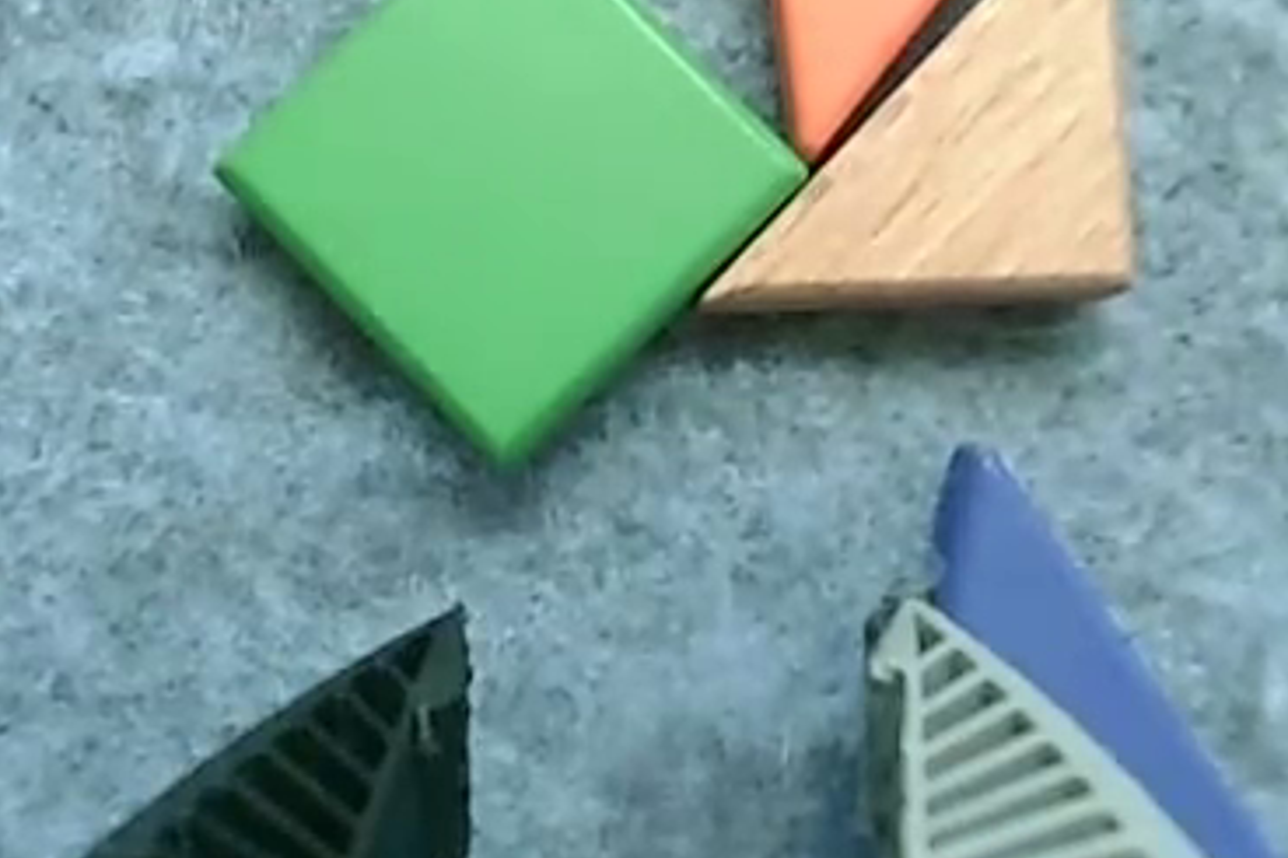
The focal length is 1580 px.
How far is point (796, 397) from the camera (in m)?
0.135
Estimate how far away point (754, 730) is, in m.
0.133
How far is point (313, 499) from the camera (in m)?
0.136
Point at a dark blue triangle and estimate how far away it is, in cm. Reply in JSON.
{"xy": [1013, 586], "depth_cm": 12.4}
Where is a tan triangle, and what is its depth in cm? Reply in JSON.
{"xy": [981, 190], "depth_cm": 12.7}
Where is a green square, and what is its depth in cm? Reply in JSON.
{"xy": [509, 173], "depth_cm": 12.8}
